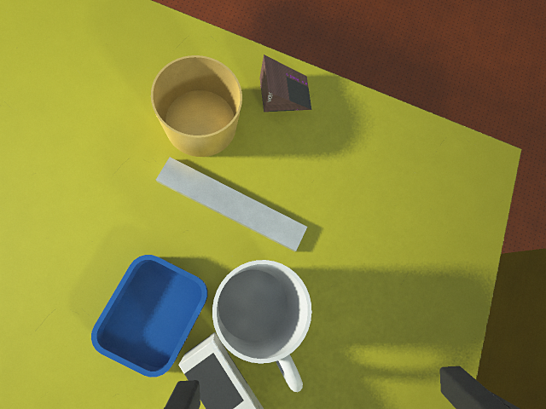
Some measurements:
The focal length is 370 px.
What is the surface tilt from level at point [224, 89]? 87 degrees
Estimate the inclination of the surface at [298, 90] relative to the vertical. 51 degrees
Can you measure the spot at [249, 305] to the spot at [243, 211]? 92mm
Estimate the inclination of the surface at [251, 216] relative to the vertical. 90 degrees
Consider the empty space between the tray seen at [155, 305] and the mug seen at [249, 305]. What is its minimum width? 8mm
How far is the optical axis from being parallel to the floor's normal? 15 degrees
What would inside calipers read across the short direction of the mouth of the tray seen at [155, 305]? 67mm
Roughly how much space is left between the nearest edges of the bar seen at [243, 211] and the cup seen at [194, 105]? 12mm
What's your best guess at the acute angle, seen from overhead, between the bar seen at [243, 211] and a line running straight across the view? 26 degrees
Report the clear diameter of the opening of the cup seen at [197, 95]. 78mm
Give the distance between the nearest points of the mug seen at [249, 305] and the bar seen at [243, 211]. 29mm
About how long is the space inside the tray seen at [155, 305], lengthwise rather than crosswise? 84mm
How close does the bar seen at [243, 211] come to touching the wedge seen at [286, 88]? 96mm
